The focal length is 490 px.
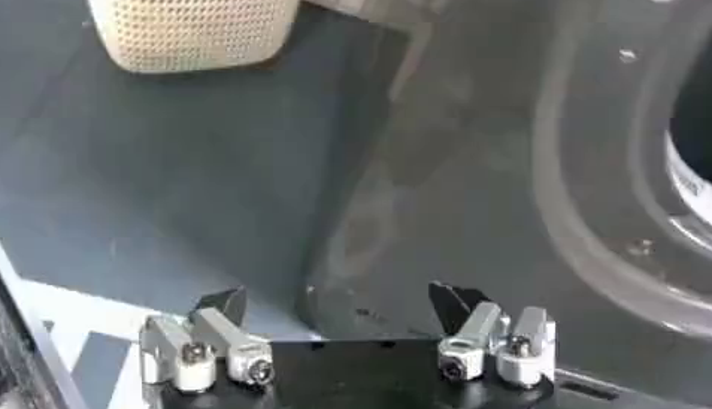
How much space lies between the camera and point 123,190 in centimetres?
67.8

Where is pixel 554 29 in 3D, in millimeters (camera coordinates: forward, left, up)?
(285, -113, 101)

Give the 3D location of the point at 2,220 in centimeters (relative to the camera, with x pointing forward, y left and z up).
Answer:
(60.8, 46.3, -2.1)

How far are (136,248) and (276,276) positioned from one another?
19.1 cm

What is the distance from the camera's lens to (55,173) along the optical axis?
0.665 metres

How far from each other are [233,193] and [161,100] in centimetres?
21.9

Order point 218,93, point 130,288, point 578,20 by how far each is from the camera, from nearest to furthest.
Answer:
1. point 578,20
2. point 130,288
3. point 218,93

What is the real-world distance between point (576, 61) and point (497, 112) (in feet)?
0.201

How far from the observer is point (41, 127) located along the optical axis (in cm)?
70.2

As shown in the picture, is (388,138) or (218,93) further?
(218,93)

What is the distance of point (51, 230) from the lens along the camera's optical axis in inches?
24.35

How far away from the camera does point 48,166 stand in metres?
0.667

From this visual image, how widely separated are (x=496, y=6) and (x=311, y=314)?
45.3 centimetres

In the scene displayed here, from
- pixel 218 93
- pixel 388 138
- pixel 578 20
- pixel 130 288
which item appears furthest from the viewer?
pixel 218 93

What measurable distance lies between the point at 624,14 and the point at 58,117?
75.6 centimetres

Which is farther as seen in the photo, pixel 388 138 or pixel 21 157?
pixel 21 157

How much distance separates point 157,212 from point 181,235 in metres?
0.050

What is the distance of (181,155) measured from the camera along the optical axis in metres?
0.737

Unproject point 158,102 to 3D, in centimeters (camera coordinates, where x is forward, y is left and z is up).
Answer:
(78.8, 32.8, 17.0)

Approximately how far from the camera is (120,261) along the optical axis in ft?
2.038

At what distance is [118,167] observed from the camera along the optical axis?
69.7 centimetres

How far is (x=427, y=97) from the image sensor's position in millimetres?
376
